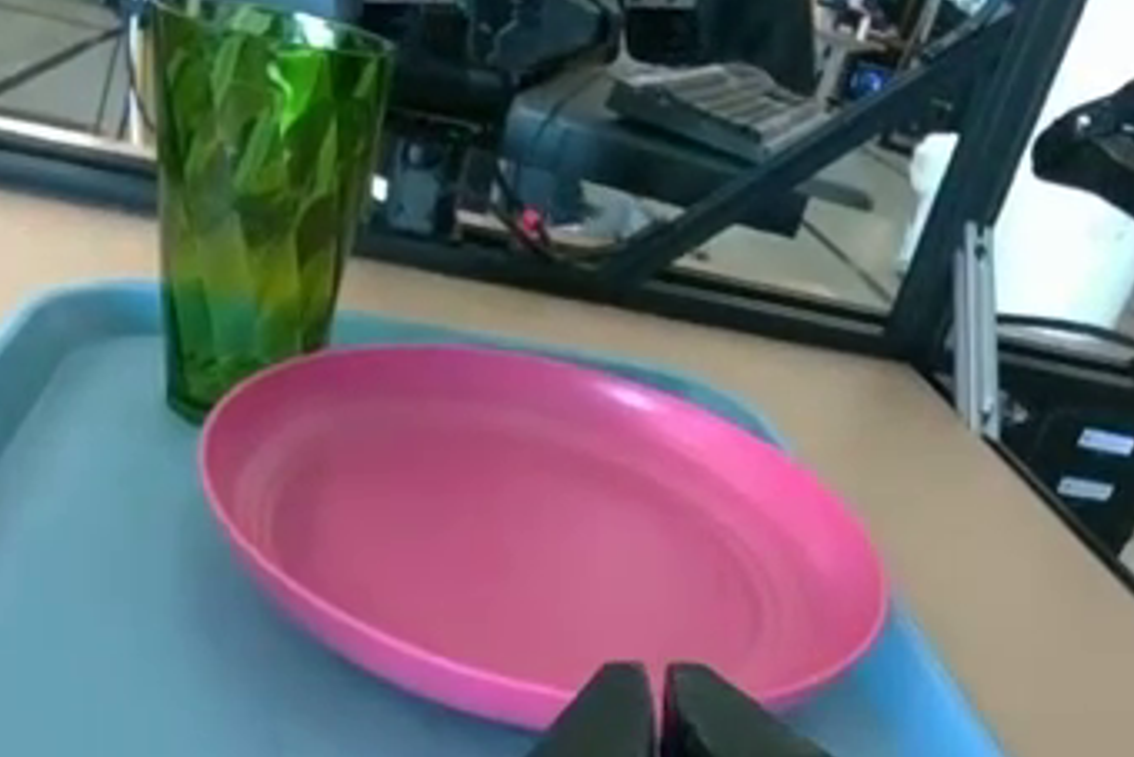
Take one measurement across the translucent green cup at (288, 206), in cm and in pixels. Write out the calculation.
Actual size ≈ 7.8 cm
Edges: (161, 206), (365, 206)
Size in pixels = 365 - 161 = 204 px
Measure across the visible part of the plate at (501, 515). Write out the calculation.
Actual size ≈ 23.3 cm
Edges: (201, 450), (876, 634)
Size in pixels = sqrt((876 - 201)^2 + (634 - 450)^2) = 700 px
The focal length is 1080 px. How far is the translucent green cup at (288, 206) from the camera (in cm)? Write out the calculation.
Depth = focal length * actual size / size in pixels = 1080 * 7.8 / 204 = 41.3 cm
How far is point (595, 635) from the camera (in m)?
0.372
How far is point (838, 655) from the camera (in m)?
0.355
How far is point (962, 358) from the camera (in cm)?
71.2
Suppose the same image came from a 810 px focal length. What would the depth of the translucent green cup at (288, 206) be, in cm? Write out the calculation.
Depth = focal length * actual size / size in pixels = 810 * 7.8 / 204 = 31.0 cm
